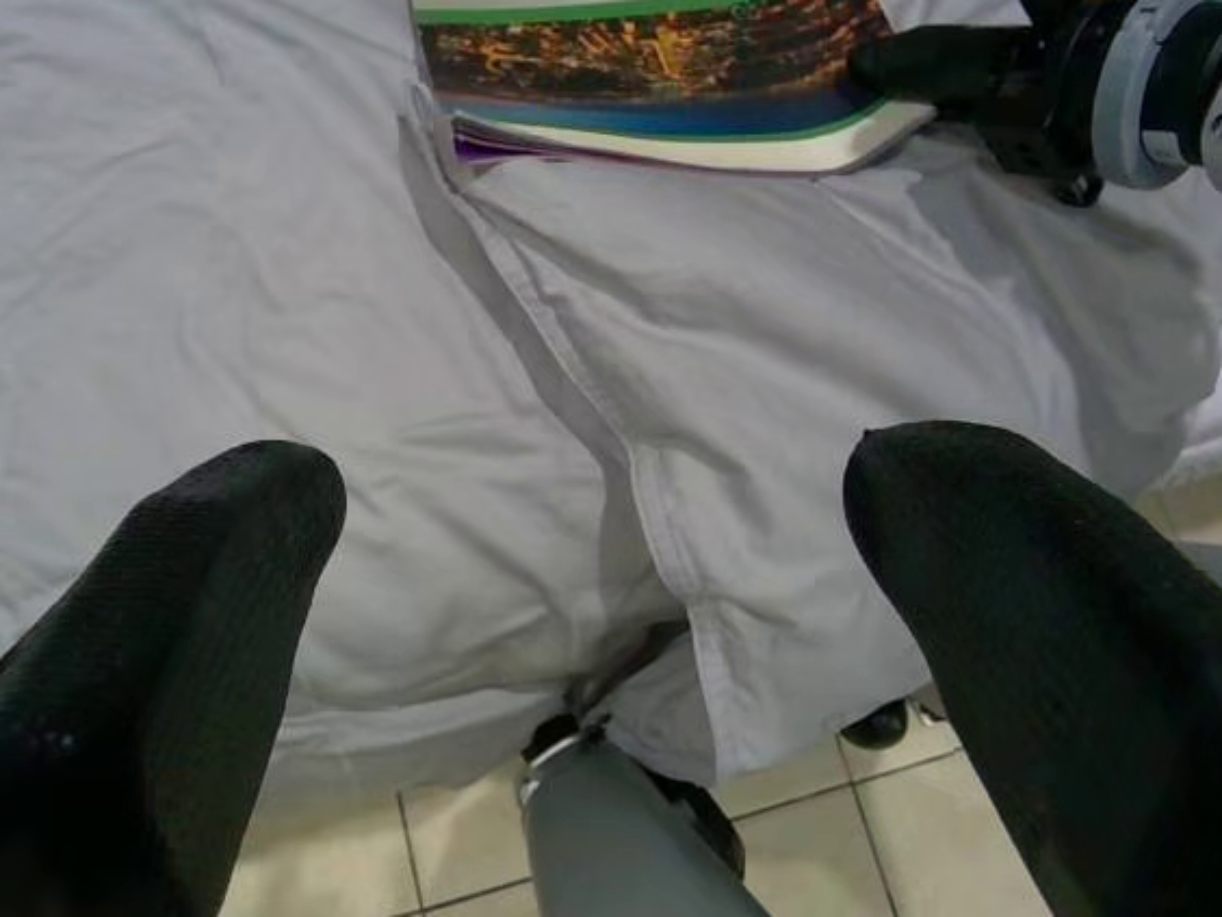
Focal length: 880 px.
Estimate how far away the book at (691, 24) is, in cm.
37.8
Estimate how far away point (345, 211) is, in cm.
35.5
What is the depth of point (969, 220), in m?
0.329
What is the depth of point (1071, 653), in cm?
6.6
